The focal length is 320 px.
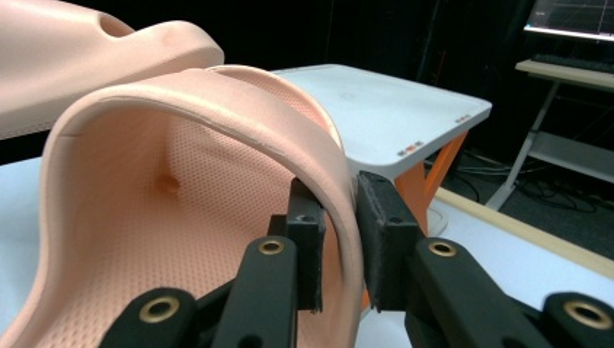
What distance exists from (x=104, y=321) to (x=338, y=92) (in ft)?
1.040

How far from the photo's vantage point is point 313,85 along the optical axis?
38.6 cm

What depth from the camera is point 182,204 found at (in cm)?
17.6

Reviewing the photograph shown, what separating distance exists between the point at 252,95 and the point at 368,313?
0.276m

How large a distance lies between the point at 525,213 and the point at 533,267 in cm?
159.3

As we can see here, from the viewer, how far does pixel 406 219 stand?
7.7 cm

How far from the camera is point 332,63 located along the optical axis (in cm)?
164.7

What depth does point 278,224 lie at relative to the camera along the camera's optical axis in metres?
0.091

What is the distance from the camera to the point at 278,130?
3.38 inches

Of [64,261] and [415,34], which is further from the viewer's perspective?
[415,34]

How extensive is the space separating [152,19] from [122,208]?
118.4 centimetres

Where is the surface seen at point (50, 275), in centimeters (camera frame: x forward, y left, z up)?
(10.6, 8.7, -3.5)

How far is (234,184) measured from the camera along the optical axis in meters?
0.179

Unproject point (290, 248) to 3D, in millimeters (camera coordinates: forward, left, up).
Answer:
(70, 4, -16)

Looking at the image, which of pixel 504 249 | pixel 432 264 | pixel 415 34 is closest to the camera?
pixel 432 264

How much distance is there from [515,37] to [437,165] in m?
1.796

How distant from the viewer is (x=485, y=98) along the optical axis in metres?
1.502

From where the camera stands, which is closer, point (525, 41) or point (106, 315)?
point (106, 315)

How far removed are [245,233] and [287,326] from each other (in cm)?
12.7

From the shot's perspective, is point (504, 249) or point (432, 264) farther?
point (504, 249)

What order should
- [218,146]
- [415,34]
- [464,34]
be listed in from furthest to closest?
[464,34], [415,34], [218,146]

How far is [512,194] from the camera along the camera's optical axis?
73.25 inches

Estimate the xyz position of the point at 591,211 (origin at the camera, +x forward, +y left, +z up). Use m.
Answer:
(1.761, -1.595, -0.212)
